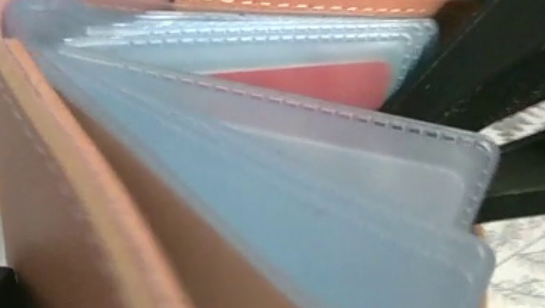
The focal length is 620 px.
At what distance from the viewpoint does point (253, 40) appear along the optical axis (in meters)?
0.087

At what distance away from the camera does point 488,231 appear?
485mm

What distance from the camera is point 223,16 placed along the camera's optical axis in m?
0.085

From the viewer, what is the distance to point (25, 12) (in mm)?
80

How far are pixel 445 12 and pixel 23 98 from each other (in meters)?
0.066

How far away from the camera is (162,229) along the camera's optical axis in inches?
3.16

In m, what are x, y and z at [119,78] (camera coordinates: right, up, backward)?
(-0.020, 0.010, -0.081)

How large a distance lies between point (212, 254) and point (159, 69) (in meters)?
0.025

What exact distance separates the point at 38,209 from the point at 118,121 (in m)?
0.016

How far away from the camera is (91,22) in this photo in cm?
8.2

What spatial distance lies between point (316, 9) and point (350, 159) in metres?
0.023

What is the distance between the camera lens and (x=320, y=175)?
0.272ft

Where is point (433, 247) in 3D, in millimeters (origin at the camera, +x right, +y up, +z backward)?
(21, -12, -82)

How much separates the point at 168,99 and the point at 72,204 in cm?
1.8

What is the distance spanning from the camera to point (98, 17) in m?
0.082

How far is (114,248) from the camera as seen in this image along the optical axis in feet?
0.228

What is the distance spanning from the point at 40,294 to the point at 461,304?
59 millimetres

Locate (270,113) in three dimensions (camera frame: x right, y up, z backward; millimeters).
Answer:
(0, 5, -83)
